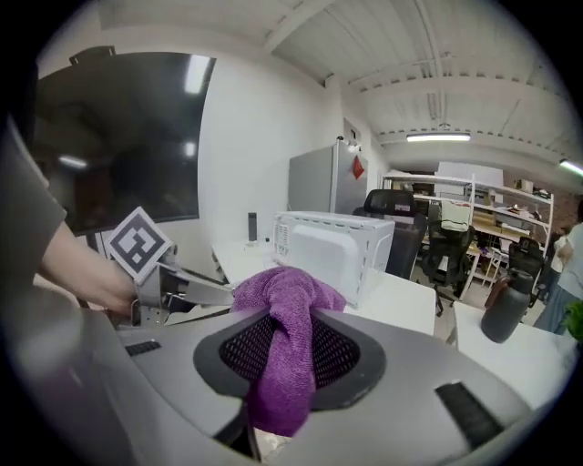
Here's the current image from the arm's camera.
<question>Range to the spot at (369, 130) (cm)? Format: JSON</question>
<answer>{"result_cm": 178.8}</answer>
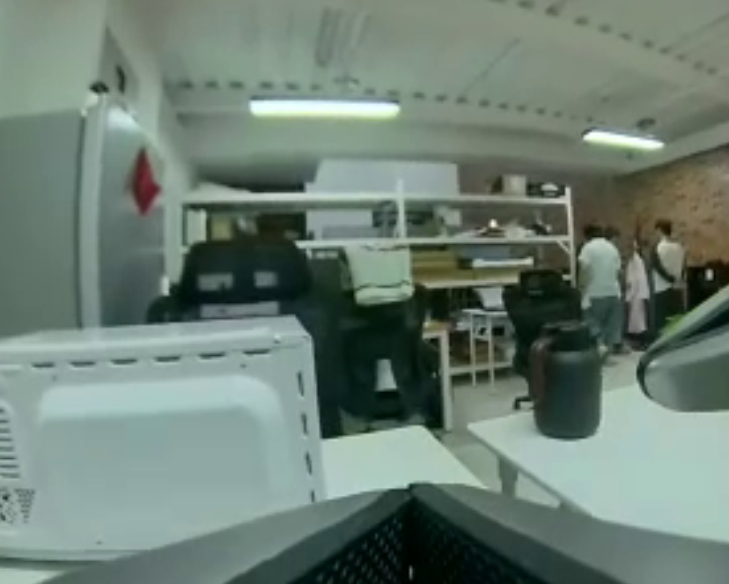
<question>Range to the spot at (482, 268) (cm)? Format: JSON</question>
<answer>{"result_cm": 362.3}</answer>
